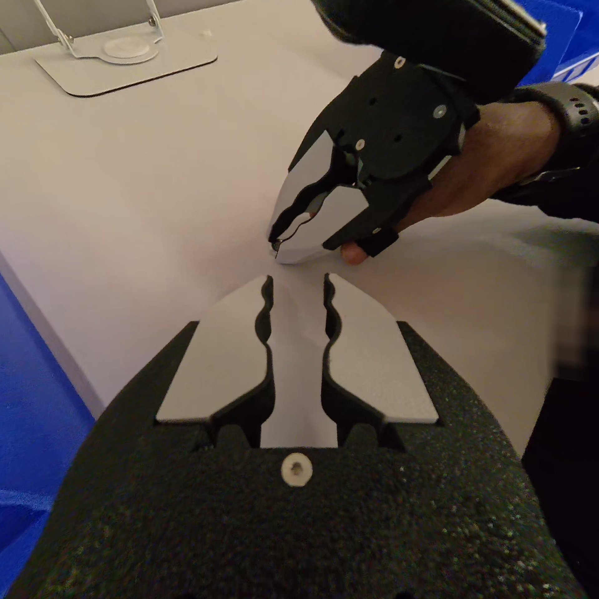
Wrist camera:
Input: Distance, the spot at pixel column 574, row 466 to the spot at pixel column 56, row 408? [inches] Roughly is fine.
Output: 12 inches
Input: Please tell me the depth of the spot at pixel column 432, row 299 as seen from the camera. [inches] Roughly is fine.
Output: 8 inches
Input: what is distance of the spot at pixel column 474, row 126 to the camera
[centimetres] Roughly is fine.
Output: 14 centimetres
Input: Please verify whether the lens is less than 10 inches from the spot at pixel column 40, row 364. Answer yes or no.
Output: Yes
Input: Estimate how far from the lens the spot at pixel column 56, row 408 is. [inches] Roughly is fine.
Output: 6 inches
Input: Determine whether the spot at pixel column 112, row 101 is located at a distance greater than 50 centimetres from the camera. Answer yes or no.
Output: No
